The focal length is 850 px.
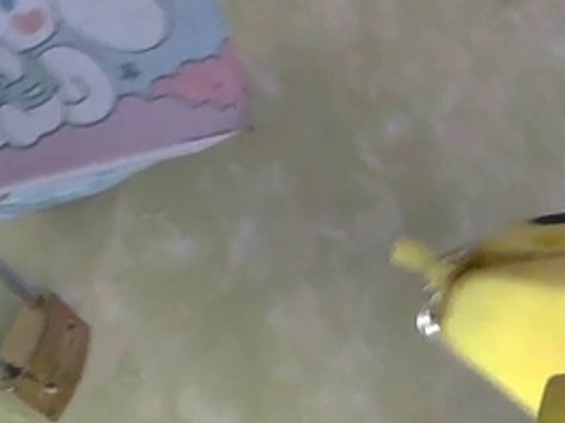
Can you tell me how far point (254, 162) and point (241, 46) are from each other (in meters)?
0.05

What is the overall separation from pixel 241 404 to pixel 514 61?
0.944 feet

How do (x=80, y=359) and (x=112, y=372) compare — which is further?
(x=112, y=372)

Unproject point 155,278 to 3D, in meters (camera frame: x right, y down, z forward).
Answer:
(-0.044, 0.022, 0.291)

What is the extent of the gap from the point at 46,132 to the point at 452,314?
96mm

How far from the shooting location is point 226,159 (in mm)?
326

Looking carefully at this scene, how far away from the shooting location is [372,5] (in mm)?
419

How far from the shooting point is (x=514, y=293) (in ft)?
0.57

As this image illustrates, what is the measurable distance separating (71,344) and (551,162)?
0.33 meters

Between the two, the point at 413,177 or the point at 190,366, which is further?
the point at 413,177

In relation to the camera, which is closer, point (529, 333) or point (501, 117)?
point (529, 333)

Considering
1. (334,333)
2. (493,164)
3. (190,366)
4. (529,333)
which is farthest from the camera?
(493,164)

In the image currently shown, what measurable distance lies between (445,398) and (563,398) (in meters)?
0.29

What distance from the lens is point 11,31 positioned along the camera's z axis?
18.9 centimetres

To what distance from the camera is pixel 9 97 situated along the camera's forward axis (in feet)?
0.60

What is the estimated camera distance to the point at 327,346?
0.34 meters

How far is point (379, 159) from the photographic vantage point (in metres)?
0.39

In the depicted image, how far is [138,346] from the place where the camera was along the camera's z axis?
0.28 m

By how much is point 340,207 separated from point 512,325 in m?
0.19

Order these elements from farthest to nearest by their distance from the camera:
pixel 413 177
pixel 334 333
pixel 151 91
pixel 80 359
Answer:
pixel 413 177 → pixel 334 333 → pixel 80 359 → pixel 151 91

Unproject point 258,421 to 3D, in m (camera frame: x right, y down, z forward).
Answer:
(-0.009, 0.072, 0.305)

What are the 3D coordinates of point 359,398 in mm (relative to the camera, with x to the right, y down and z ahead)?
(28, 70, 342)

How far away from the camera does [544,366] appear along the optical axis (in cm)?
17.2
